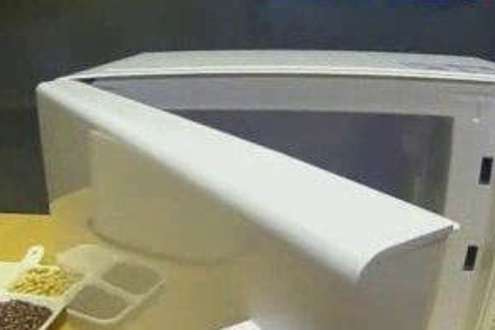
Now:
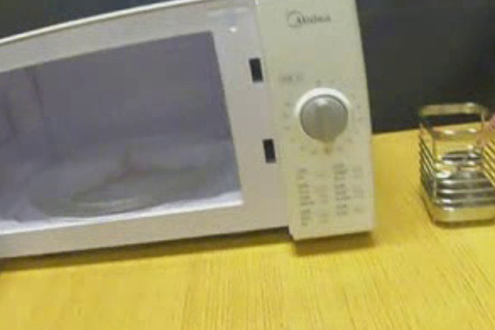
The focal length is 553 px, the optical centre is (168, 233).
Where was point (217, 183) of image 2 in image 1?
hidden
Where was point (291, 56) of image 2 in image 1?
out of view
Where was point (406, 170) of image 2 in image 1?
out of view
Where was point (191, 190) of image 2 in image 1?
hidden
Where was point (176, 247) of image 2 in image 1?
out of view
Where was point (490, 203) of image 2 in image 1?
out of view
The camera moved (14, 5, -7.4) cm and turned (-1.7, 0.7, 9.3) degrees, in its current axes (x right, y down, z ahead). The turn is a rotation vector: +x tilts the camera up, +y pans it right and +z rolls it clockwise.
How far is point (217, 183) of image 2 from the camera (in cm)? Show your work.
Same point in image 1: hidden, so can't triangulate
Estimated depth ≈ 53.2 cm
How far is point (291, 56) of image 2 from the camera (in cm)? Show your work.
Same point in image 1: out of view, so can't triangulate
Estimated depth ≈ 38.3 cm
